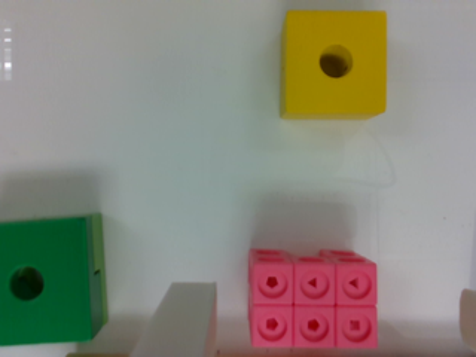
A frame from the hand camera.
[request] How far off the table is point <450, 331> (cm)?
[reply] 0.0
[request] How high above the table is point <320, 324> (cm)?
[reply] 3.6
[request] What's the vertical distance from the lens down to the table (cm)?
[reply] 25.1
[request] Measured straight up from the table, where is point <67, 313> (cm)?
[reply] 2.9
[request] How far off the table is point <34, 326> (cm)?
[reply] 2.8
